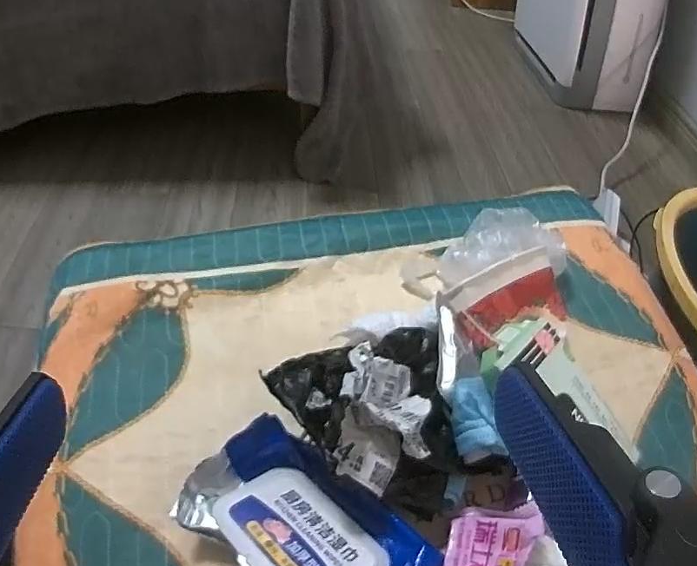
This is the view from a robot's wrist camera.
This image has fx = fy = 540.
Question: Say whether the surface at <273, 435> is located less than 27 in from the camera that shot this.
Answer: Yes

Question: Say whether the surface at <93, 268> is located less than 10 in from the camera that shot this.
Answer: No

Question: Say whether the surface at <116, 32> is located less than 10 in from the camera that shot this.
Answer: No

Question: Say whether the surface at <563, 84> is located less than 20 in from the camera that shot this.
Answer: No

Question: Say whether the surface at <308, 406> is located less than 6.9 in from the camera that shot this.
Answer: No

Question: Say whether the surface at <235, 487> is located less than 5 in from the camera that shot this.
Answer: No

